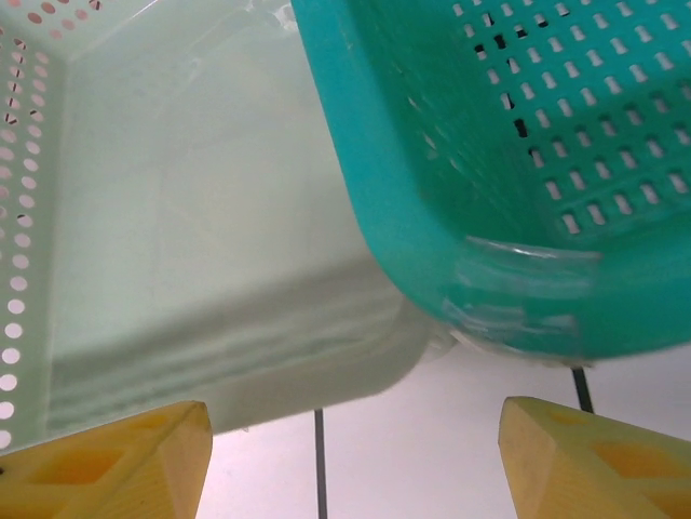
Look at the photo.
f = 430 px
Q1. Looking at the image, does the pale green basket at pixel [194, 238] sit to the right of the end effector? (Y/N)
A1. N.

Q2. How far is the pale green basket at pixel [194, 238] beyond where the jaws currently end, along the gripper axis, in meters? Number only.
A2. 0.147

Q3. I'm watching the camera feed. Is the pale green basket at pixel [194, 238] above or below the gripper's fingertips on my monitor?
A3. Above.

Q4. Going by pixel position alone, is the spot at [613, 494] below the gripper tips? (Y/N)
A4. Y.

